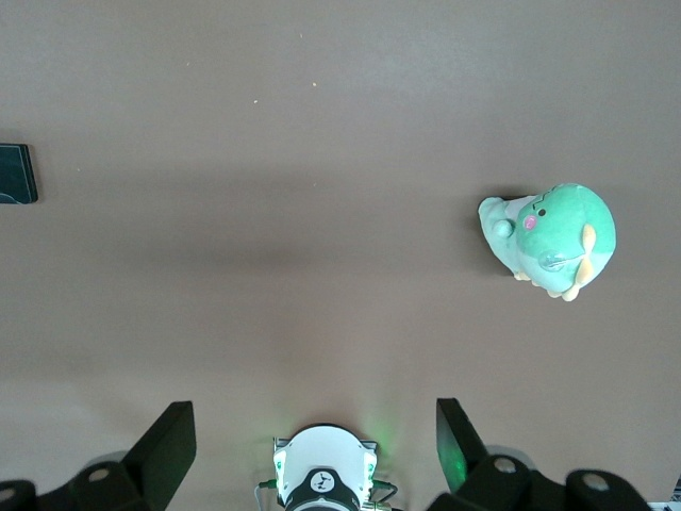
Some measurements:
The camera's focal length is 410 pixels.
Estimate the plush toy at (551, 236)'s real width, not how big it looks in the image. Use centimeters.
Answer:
15.6 cm or so.
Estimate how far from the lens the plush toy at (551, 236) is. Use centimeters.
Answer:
Close to 44.3 cm.
